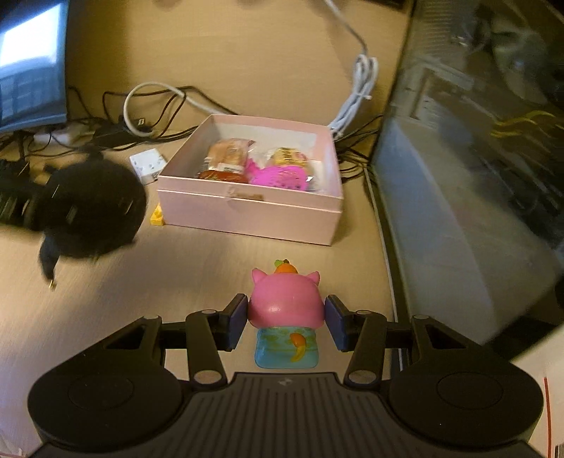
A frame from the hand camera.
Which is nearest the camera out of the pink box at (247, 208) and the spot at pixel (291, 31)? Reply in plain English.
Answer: Looking at the pink box at (247, 208) and the spot at pixel (291, 31), what sits nearer the lens is the pink box at (247, 208).
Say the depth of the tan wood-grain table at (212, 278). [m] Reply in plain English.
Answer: The tan wood-grain table at (212, 278) is at a depth of 0.258 m.
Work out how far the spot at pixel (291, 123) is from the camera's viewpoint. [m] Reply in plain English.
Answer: The image puts the spot at pixel (291, 123) at a depth of 0.391 m.
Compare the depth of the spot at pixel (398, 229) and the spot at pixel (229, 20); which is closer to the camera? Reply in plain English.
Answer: Measured from the camera, the closer of the spot at pixel (398, 229) and the spot at pixel (229, 20) is the spot at pixel (398, 229).
